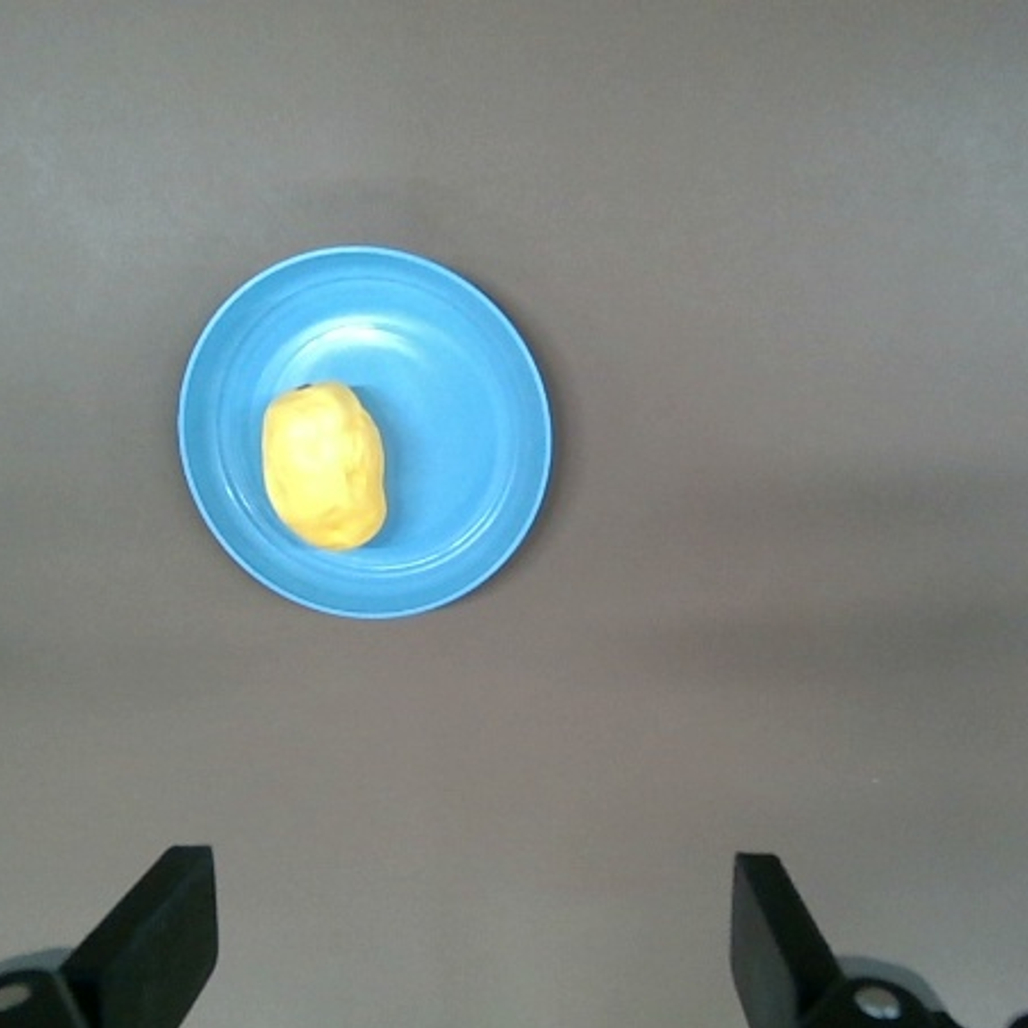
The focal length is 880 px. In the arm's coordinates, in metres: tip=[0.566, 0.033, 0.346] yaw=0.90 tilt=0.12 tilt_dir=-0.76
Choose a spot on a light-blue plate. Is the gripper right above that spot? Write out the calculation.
Light-blue plate: at (376, 319)
Going straight down, the gripper lands at: (520, 518)
Error right in the image ≈ -0.075 m
Error up in the image ≈ 0.108 m
Image right, in the arm's axes = (cos(yaw), sin(yaw)) = (cos(0.90), sin(0.90)) = (0.622, 0.783)
Image up, in the arm's axes = (-sin(yaw), cos(yaw)) = (-0.783, 0.622)
Move = error right × image right + error up × image up = -0.075 × (0.622, 0.783) + 0.108 × (-0.783, 0.622) = (-0.131, 0.008) m
Goal = tip + move = (0.566, 0.033) + (-0.131, 0.008) = (0.435, 0.041) m
Distance to move = √((-0.131)² + 0.008²) = 0.131 m
Lined up (within 0.02 m)? 0.131 ≥ 0.02, so no
